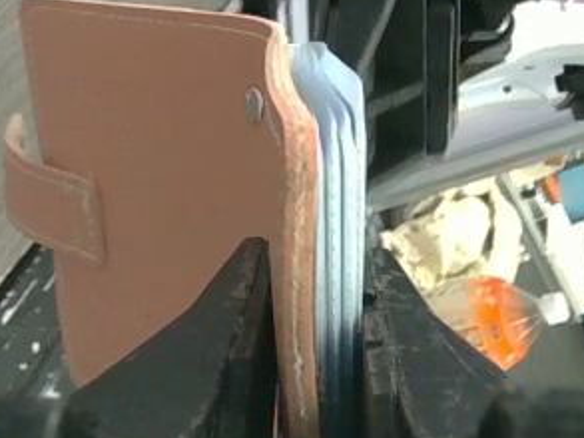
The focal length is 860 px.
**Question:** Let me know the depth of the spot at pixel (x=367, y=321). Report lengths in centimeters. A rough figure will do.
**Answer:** Its depth is about 10 cm.

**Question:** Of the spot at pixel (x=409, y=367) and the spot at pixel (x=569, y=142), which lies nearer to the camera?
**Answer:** The spot at pixel (x=409, y=367), by the look of it.

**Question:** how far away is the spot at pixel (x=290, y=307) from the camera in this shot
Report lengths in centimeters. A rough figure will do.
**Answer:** Somewhere near 11 cm.

